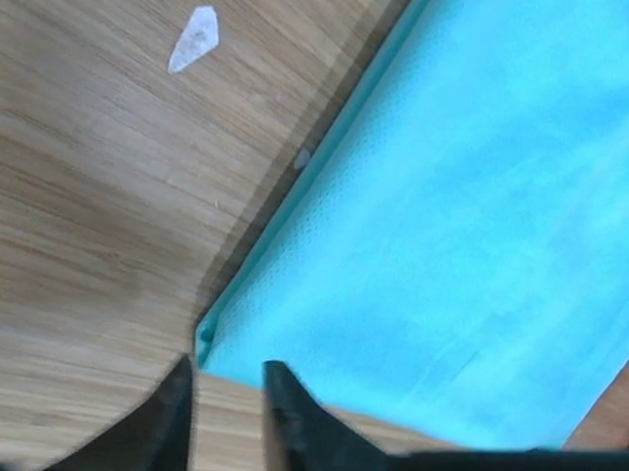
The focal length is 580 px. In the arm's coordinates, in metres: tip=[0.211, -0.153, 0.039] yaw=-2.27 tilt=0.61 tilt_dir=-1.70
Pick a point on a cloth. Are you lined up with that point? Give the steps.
Cloth: at (497, 218)
Where the gripper would land if it went straight down: (180, 316)
Offset right in the picture ~ 0.114 m
Offset up in the picture ~ 0.014 m
Picture right, in the arm's axes = (cos(yaw), sin(yaw)) = (cos(-2.27), sin(-2.27)) = (-0.644, -0.765)
Picture up, in the arm's axes = (-sin(yaw), cos(yaw)) = (0.765, -0.644)
Move = offset right * picture right + offset up * picture up = 0.114 * (-0.644, -0.765) + 0.014 * (0.765, -0.644) = (-0.063, -0.096) m
Goal = tip + move = (0.211, -0.153) + (-0.063, -0.096) = (0.148, -0.249) m
Length of the move = sqrt((-0.063)**2 + (-0.096)**2) = 0.115 m
Lined up (within 0.02 m)? 0.115 >= 0.02, so no
